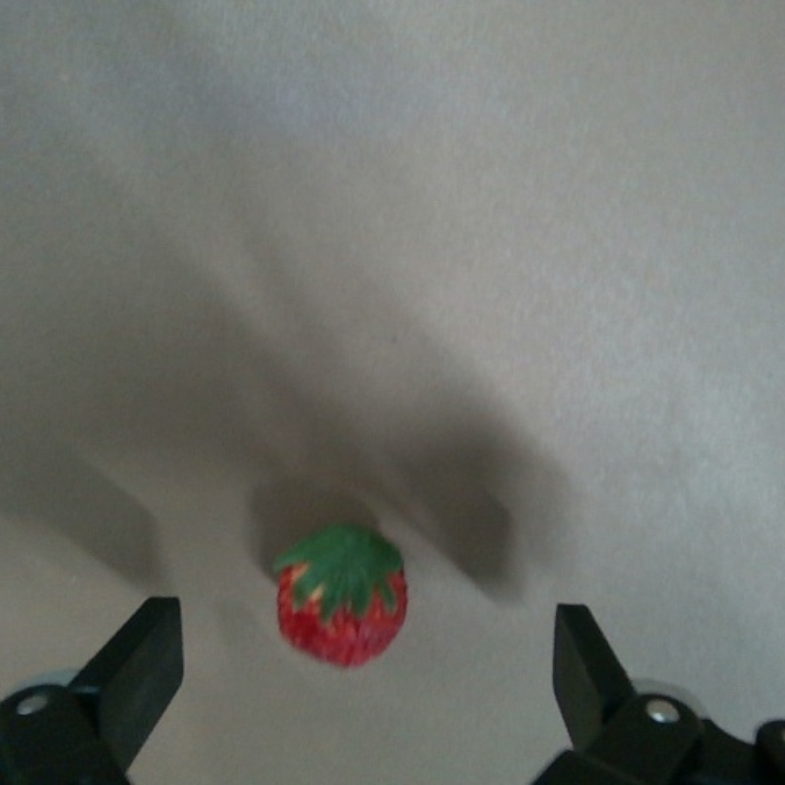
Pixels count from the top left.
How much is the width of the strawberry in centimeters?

2.9 centimeters or so.

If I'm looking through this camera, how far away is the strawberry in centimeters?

Estimated at 13.9 centimeters.

